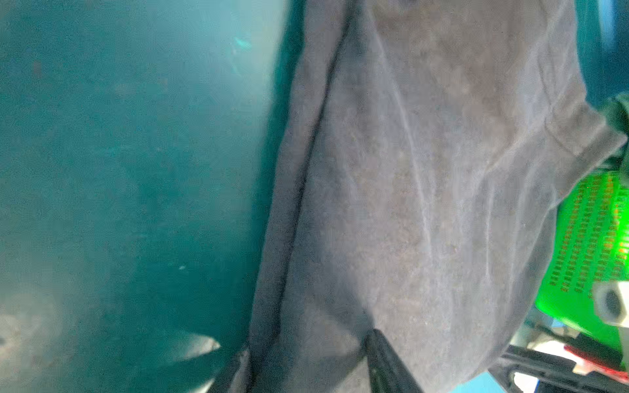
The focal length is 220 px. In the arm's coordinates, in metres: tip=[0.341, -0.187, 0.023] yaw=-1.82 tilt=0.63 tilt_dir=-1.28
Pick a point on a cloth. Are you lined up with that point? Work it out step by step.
Cloth: at (446, 133)
Going straight down, the gripper lands at: (309, 332)
Error right in the picture ~ 0.067 m
Error up in the picture ~ 0.080 m
Picture right, in the arm's axes = (cos(yaw), sin(yaw)) = (cos(-1.82), sin(-1.82)) = (-0.247, -0.969)
Picture up, in the arm's axes = (-sin(yaw), cos(yaw)) = (0.969, -0.247)
Move = error right * picture right + error up * picture up = 0.067 * (-0.247, -0.969) + 0.080 * (0.969, -0.247) = (0.061, -0.085) m
New position = tip + move = (0.341, -0.187) + (0.061, -0.085) = (0.402, -0.272) m
Length of the move = sqrt(0.061**2 + (-0.085)**2) = 0.105 m
Lined up (within 0.02 m)? 0.105 >= 0.02, so no
